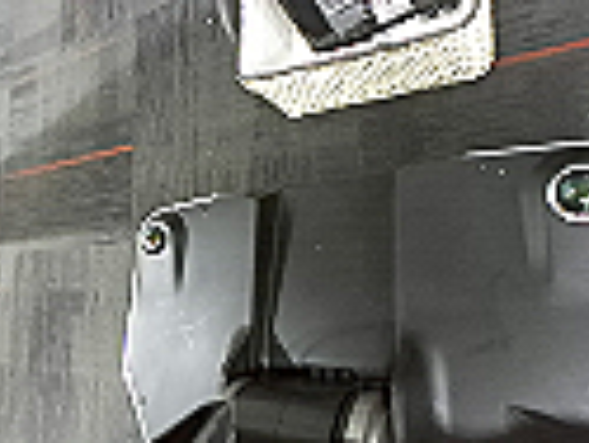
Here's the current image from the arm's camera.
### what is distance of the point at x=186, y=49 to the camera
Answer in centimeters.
Its depth is about 102.1 centimeters.

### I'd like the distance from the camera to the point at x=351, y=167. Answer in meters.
It's roughly 0.784 meters from the lens.

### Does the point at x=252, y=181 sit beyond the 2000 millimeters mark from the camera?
no

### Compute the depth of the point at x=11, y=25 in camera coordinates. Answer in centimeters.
The depth is 144.4 centimeters.

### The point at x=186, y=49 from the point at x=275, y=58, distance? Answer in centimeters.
The distance is about 34.3 centimeters.

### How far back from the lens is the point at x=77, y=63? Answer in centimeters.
It's roughly 123.5 centimeters from the lens.

